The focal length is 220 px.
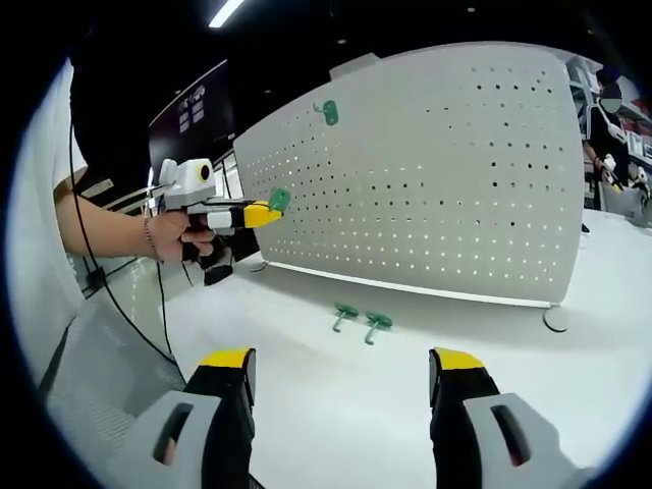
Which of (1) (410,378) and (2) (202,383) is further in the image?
(1) (410,378)

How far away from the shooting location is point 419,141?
250 mm

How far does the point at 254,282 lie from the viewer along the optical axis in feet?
1.684

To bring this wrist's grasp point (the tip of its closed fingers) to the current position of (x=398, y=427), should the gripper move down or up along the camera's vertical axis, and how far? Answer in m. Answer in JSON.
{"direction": "down", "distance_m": 0.111}

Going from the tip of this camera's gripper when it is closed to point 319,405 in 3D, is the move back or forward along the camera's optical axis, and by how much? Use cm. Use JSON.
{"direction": "forward", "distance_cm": 5.8}

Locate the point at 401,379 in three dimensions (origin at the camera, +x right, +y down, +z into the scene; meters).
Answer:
(0.070, 0.143, 0.200)

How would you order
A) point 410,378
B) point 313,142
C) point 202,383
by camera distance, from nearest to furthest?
point 202,383
point 410,378
point 313,142

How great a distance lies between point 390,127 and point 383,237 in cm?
17.5

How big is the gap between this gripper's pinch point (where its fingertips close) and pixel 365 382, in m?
0.123

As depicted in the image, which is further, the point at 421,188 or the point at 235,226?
the point at 421,188

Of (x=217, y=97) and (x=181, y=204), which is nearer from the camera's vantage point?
(x=181, y=204)

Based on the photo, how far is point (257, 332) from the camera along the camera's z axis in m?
0.322

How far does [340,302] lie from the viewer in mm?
371

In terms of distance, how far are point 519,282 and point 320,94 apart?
43.6 centimetres

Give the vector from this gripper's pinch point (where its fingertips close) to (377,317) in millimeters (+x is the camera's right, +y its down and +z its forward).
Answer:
(45, 40, 165)

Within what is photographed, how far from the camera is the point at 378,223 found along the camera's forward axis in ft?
1.127

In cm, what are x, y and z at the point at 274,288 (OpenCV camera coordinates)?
(-14.2, 8.7, 46.4)

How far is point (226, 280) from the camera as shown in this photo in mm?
554

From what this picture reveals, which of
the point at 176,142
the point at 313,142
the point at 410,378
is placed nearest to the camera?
the point at 410,378

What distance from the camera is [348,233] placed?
38.9 centimetres

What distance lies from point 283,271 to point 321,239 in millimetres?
169

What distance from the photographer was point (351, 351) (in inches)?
10.10

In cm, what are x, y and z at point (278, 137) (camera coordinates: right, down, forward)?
(-12.3, -23.5, 39.2)

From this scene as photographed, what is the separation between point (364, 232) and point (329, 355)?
8.16 inches

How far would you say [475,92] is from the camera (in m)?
0.173

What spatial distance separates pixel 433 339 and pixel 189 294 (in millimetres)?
609

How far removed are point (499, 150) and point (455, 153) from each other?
0.061m
